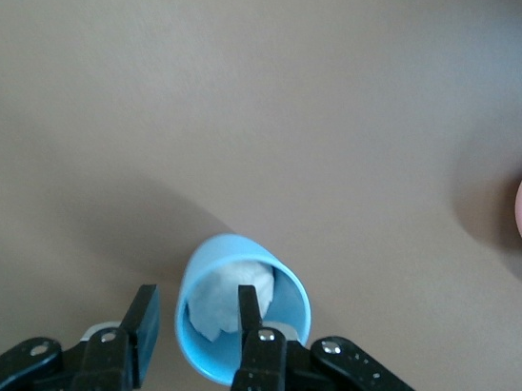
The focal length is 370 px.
> In the wrist-mounted camera's picture, how far above or below the tool's aim does the blue cup appear?
A. down: 6.2 cm B. up: 6.2 cm
A
> how much further does the gripper need to advance to be level with the blue cup
A. 4.0 cm B. 2.8 cm C. 2.0 cm D. 5.6 cm
D
> how far is the blue cup off the gripper centerline, left or right?
Right: 0.7 cm
